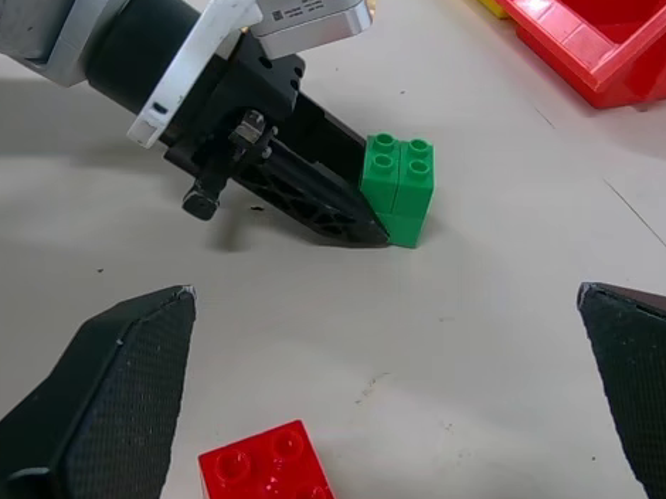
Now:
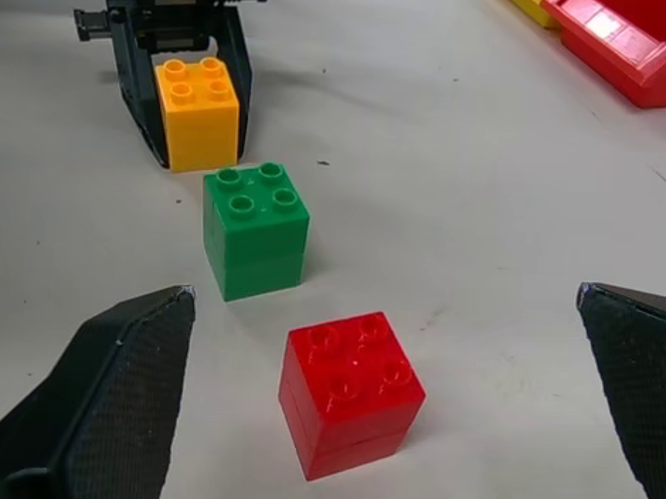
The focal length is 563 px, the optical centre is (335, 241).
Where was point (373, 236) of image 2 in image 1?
[308, 294]
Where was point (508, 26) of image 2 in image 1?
[460, 19]
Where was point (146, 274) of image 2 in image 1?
hidden
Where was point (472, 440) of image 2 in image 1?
out of view
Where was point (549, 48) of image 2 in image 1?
[503, 44]
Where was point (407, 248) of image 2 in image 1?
[344, 307]
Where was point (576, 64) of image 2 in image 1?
[531, 61]
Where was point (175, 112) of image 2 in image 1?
moved
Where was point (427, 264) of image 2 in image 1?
[364, 324]
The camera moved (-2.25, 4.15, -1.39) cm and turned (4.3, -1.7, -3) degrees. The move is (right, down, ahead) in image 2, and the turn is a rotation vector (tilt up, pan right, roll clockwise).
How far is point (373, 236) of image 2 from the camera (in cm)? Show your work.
Same point in image 1: (308, 294)
Lens distortion: small
With the camera's turn undone = (308, 294) rotated by (-4.3, 1.7, 3) degrees = (321, 336)
Shift in y = 336 − 236 = 100 px
Pixels from centre = 336 − 241 = 95 px
Depth = (focal length × move down − pixels from centre × move ahead) ÷ shift = (563 × 4.15 − 95 × (-1.39)) ÷ 100 = (2336.45 − (-132.05)) ÷ 100 = 2468.5 ÷ 100 = 24.7 cm
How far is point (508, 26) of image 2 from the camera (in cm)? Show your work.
Same point in image 1: (460, 19)
Lens distortion: small
With the camera's turn undone = (460, 19) rotated by (-4.3, 1.7, 3) degrees = (484, 72)
Shift in y = 72 − 26 = 46 px
Pixels from centre = 72 − 241 = -169 px
Depth = (focal length × move down − pixels from centre × move ahead) ÷ shift = (563 × 4.15 − (-169) × (-1.39)) ÷ 46 = (2336.45 − 234.91) ÷ 46 = 2101.54 ÷ 46 = 45.7 cm
